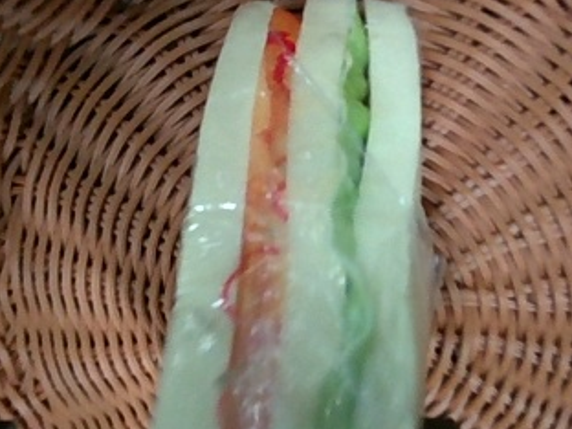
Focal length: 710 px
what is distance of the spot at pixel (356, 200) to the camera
5.7 inches
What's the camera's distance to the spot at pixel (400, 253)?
5.6 inches
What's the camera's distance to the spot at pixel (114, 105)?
8.3 inches
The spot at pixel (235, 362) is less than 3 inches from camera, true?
no
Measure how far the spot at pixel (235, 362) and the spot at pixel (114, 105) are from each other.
4.2 inches
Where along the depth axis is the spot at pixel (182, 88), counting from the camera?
8.2 inches
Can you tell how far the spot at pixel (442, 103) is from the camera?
7.8 inches
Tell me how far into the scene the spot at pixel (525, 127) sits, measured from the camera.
7.8 inches
